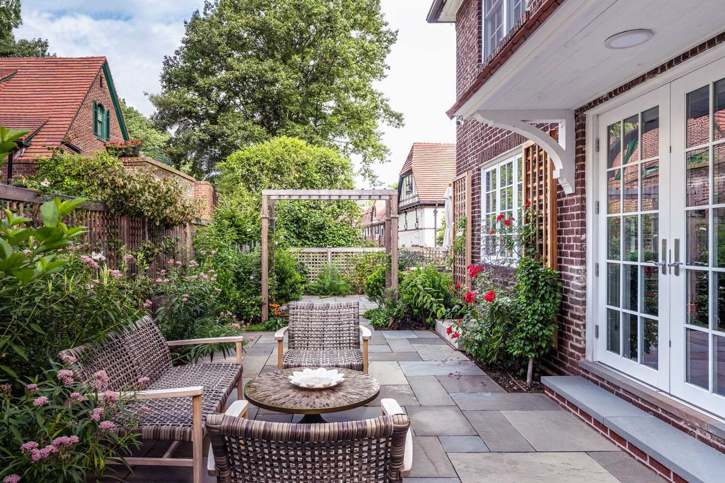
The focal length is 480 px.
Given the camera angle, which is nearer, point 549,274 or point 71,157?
point 549,274

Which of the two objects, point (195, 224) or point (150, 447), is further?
point (195, 224)

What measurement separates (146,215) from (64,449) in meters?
3.83

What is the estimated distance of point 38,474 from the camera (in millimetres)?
1923

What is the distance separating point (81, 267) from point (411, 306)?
17.6 ft

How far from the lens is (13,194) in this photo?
3.31 metres

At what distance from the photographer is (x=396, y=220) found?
27.1 ft

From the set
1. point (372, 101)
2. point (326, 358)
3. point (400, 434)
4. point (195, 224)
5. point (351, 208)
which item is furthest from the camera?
point (372, 101)

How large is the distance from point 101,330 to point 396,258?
565 centimetres

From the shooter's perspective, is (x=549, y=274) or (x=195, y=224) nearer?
(x=549, y=274)

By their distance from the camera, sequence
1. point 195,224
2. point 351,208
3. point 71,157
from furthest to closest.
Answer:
point 351,208 → point 195,224 → point 71,157

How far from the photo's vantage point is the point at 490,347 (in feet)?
15.8

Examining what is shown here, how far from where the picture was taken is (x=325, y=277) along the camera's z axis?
11.6 m

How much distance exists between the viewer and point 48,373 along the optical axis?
231cm

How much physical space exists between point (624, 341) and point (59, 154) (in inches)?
323

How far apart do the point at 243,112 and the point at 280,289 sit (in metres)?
12.8

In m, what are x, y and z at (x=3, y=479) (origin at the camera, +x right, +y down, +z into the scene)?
(-1.38, 0.92, 1.84)

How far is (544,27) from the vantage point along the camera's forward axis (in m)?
2.72

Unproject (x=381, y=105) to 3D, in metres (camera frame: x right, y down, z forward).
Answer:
(0.83, -5.92, 20.77)

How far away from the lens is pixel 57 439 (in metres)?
1.84

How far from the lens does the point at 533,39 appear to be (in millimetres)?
2883

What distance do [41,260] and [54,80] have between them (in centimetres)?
1678

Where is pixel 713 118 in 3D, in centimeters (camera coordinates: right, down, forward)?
(215, -75, 293)
